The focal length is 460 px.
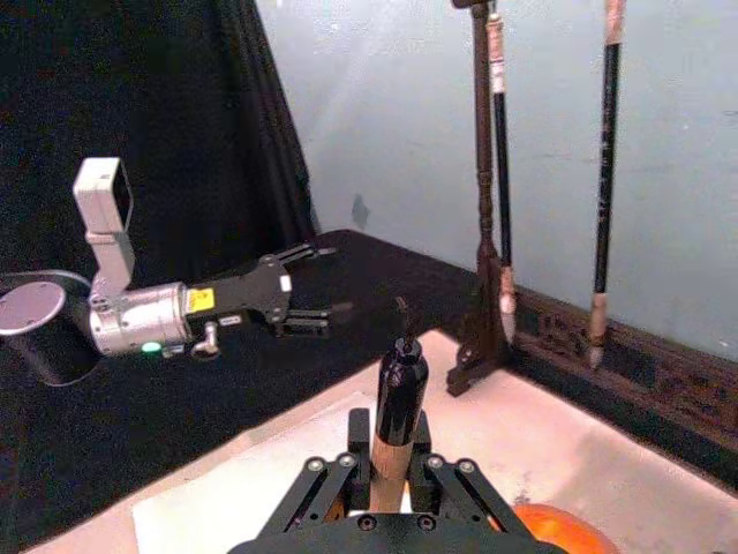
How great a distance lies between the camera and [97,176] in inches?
12.00

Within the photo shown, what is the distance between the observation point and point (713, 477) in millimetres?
313

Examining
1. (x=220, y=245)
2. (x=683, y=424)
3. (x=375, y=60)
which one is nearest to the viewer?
(x=683, y=424)

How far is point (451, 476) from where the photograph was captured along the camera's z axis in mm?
129

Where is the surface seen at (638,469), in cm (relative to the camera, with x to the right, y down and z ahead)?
(20.0, 14.1, 33.1)

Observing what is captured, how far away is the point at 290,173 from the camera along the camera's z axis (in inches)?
39.15

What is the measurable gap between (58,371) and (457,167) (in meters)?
0.509

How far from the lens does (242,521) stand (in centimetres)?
35.0

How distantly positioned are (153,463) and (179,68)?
0.726 m

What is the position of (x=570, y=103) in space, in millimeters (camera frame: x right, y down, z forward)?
(204, -174, 451)

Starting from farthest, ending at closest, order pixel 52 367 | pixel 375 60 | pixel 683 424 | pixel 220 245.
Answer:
pixel 220 245 > pixel 375 60 > pixel 52 367 > pixel 683 424

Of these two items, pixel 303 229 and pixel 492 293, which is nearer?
pixel 492 293

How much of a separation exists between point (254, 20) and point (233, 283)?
2.280 feet

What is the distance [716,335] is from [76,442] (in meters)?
0.658

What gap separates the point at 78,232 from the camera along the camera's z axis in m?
0.813

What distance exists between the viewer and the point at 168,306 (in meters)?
0.399

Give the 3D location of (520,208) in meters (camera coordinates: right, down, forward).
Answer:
(0.190, -0.085, 0.557)

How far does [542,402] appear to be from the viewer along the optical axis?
0.408 metres

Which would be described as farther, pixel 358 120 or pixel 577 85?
pixel 358 120

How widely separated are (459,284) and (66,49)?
74.7 centimetres

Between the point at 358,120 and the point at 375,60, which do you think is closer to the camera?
the point at 375,60

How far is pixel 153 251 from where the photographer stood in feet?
2.936

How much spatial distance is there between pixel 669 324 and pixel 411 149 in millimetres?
411
